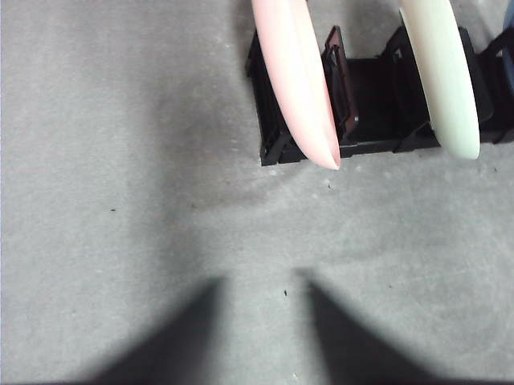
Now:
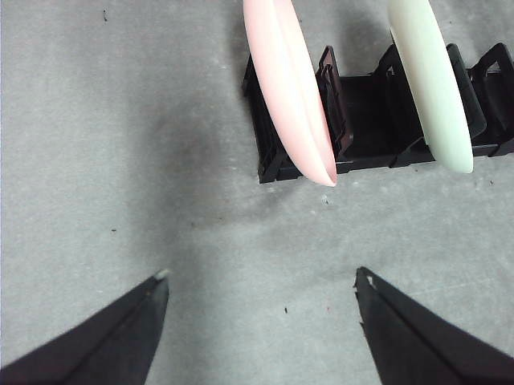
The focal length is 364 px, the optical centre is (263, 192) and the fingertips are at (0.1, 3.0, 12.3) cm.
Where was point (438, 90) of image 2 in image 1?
[448, 73]
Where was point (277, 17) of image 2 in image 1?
out of view
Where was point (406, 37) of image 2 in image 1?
[418, 19]
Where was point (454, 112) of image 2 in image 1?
[463, 96]
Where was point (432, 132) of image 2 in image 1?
[439, 119]
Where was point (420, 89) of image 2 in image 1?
[429, 72]
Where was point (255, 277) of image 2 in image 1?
[255, 260]
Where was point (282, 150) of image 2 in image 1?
[286, 132]
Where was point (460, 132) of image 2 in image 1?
[468, 117]
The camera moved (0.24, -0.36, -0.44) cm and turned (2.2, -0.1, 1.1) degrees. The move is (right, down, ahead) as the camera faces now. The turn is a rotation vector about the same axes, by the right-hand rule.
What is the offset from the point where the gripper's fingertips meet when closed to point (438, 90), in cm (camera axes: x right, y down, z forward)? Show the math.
Same point in image 1: (448, 73)
Lens distortion: small
Corrected for the turn = (448, 73) rotated by (-2.2, 0.1, -1.1) degrees = (444, 85)
Shift in x = 444 - 438 = 6 px, too small to triangulate
Depth by eye ~ 28.4 cm
Right of the camera = (x - centre x) * depth / focal length = (438 - 263) * 28.4 / 364 = 13.7 cm
Down from the camera = (y - centre y) * depth / focal length = (90 - 192) * 28.4 / 364 = -8.0 cm
Offset = (right, down, depth) - fingertips = (13.7, -8.0, 28.4) - (0.1, 3.0, 12.3) = (13.6, -11.0, 16.1) cm
Is that point where the fingertips would close? no
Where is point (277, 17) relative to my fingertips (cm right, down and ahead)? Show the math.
Same point in image 1: out of view, so can't triangulate
Depth by eye ~ 24.6 cm
Right of the camera = (x - centre x) * depth / focal length = (277 - 263) * 24.6 / 364 = 0.9 cm
Down from the camera = (y - centre y) * depth / focal length = (17 - 192) * 24.6 / 364 = -11.8 cm
Offset = (right, down, depth) - fingertips = (0.9, -11.8, 24.6) - (0.1, 3.0, 12.3) = (0.8, -14.8, 12.3) cm
Is that point where the fingertips would close? no
